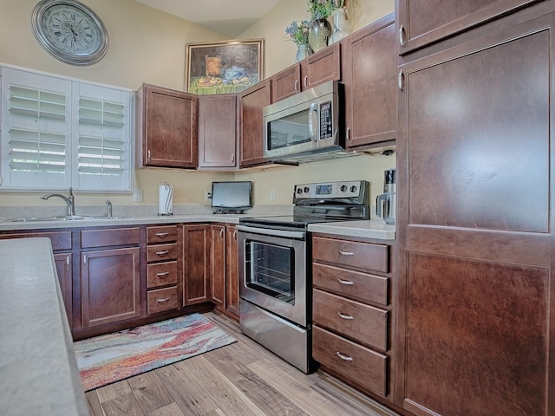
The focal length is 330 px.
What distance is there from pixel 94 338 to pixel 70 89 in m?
2.08

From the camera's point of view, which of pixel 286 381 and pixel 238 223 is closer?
pixel 286 381

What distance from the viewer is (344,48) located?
6.93 feet

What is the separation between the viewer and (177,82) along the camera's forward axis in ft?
11.2

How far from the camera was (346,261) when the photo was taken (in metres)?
1.73

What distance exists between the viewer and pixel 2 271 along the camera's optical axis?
28.5 inches

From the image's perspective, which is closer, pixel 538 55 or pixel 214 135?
pixel 538 55

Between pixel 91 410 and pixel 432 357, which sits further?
pixel 91 410

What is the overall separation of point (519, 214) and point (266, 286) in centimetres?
159

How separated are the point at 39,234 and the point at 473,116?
2636 mm

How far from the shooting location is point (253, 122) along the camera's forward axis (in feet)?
9.60

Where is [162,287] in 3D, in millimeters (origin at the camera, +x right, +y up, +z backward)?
(-974, -672, -2762)

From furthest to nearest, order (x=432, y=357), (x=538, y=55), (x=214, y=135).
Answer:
(x=214, y=135) → (x=432, y=357) → (x=538, y=55)

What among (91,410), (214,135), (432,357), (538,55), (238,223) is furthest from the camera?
(214,135)

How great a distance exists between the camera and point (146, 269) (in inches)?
106

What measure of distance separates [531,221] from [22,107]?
11.1ft

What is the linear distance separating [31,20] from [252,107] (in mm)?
1918

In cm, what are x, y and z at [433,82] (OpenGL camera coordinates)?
(66, 53, -138)

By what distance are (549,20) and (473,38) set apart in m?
0.23

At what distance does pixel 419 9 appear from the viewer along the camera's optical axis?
1.42 metres

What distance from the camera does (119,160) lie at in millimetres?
3070

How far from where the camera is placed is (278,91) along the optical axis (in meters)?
2.63

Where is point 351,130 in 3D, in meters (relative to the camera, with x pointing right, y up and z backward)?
(0.47, 0.49, -2.07)
